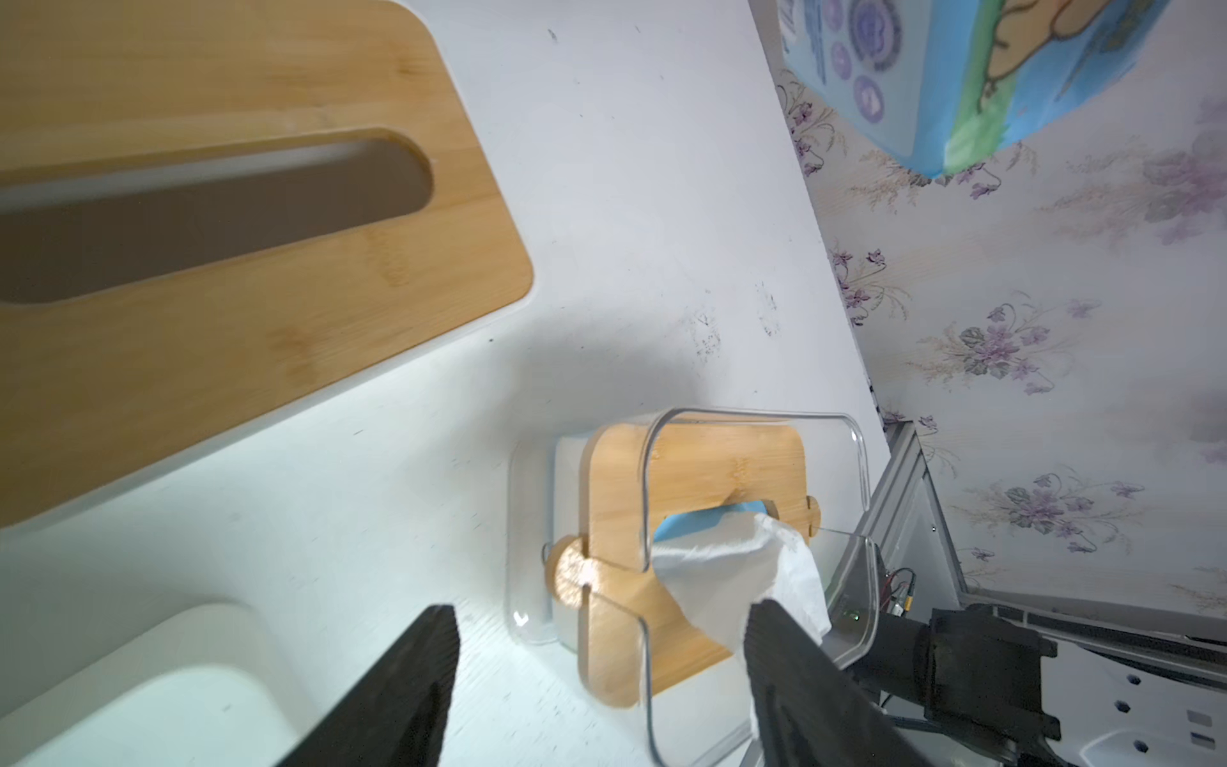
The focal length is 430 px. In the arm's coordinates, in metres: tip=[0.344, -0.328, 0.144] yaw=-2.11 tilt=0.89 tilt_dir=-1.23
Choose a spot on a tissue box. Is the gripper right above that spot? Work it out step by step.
Tissue box: at (948, 78)
Going straight down, the gripper lands at: (424, 537)
Error right in the picture ~ 0.063 m
Error up in the picture ~ 0.120 m
Picture right, in the arm's axes = (cos(yaw), sin(yaw)) = (cos(-2.11), sin(-2.11)) = (-0.513, -0.858)
Picture up, in the arm's axes = (-sin(yaw), cos(yaw)) = (0.858, -0.513)
Move = error right * picture right + error up * picture up = 0.063 * (-0.513, -0.858) + 0.120 * (0.858, -0.513) = (0.071, -0.116) m
Target = tip + move = (0.344, -0.328) + (0.071, -0.116) = (0.415, -0.444) m
Length of the move = sqrt(0.071**2 + (-0.116)**2) = 0.136 m
Lined up (within 0.02 m)? 0.136 >= 0.02, so no
